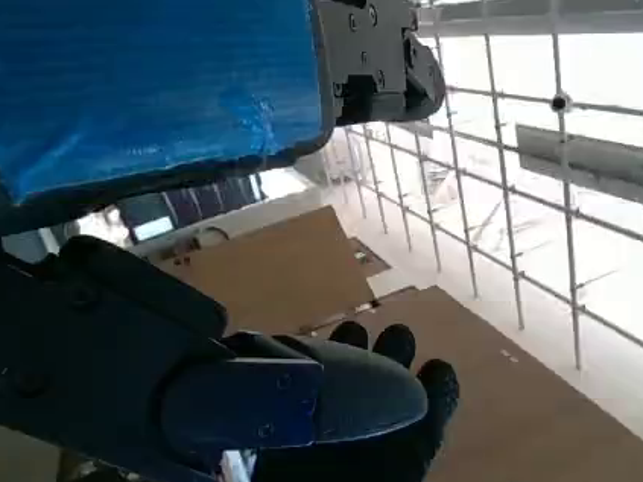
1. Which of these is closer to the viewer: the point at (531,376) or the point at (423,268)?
point at (531,376)
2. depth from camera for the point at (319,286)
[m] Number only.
3.98
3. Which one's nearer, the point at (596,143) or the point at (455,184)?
point at (596,143)
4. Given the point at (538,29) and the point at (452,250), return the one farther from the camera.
point at (452,250)
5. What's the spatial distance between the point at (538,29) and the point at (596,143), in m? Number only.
0.68
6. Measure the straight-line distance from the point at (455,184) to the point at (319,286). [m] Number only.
1.38
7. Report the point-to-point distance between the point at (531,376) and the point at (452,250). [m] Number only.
1.83
